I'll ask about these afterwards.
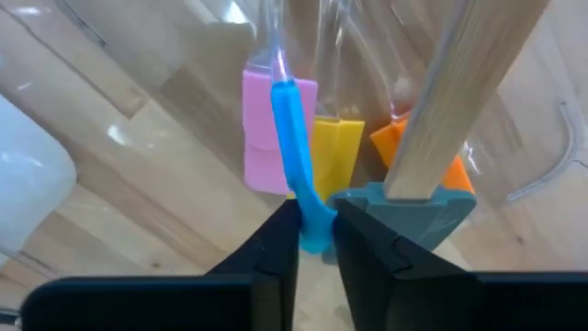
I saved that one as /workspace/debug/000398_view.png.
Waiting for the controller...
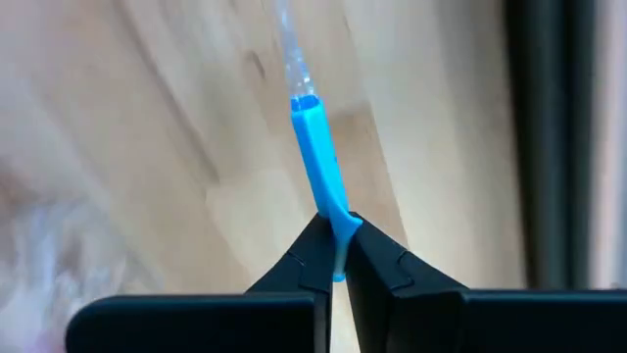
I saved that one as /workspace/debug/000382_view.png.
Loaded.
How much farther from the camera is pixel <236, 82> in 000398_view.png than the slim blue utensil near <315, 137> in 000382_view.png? 0.045 m
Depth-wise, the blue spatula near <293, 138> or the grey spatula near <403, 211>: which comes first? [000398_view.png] the blue spatula
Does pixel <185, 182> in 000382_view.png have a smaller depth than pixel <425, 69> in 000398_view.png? nope
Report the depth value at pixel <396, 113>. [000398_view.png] 0.136 m
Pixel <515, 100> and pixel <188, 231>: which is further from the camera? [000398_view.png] pixel <188, 231>
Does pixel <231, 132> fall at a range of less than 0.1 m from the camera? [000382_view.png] nope
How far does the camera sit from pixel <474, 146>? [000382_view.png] 0.135 m
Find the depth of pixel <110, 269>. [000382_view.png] 0.175 m
